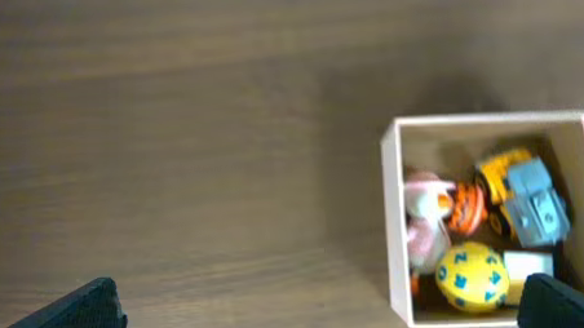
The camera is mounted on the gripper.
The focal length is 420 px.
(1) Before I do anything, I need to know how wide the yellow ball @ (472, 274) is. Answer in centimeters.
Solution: 6.2 cm
